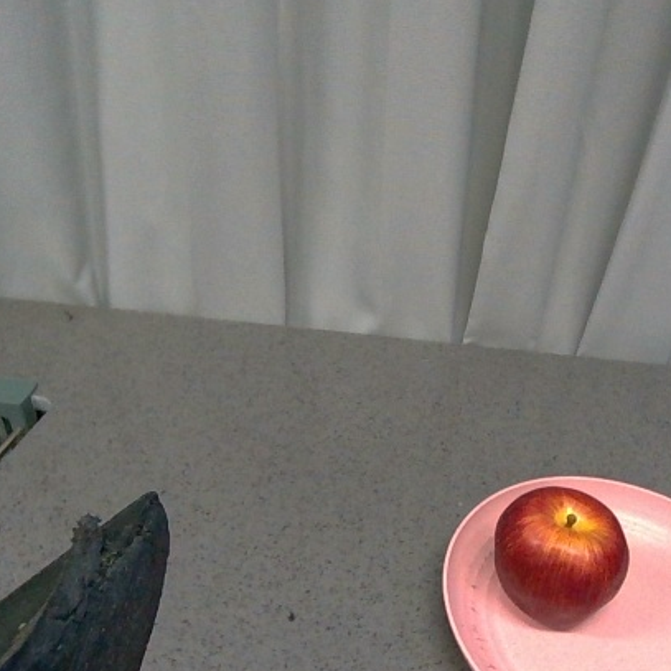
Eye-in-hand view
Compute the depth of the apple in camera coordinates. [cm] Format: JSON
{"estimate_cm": 38.0}
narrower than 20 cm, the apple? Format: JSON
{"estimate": true}
